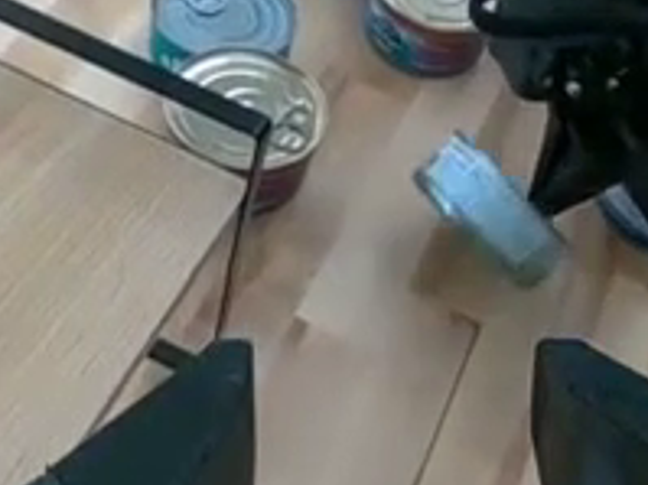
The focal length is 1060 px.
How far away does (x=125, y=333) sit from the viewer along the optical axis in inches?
13.28

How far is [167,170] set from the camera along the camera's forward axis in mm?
379

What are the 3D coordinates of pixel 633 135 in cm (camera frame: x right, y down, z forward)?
(14.3, -5.0, 48.9)

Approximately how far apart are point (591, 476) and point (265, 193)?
46.0cm

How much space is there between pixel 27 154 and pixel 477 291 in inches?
10.67

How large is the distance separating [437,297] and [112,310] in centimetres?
24.7

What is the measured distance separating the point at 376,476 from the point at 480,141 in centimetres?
22.7

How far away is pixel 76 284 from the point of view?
34.4cm

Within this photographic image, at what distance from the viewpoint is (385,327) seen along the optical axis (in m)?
0.537

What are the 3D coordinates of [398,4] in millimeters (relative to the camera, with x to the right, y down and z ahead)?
(44, -142, 623)

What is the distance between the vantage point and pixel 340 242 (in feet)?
1.844

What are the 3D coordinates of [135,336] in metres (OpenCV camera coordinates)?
(-0.060, 0.030, 0.337)

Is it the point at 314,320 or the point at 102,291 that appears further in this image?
the point at 314,320

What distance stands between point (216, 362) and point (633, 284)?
517 mm

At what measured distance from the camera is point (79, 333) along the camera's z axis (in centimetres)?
33.4

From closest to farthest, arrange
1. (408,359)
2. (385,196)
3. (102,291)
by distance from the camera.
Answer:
1. (102,291)
2. (408,359)
3. (385,196)

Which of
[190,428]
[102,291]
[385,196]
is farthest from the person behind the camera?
[385,196]

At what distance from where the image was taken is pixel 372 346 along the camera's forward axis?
1.729 feet

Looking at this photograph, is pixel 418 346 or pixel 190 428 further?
pixel 418 346

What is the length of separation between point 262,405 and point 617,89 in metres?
0.218

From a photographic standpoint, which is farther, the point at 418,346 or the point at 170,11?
the point at 170,11

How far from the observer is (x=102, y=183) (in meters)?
0.369

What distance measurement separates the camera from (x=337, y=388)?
0.510 metres
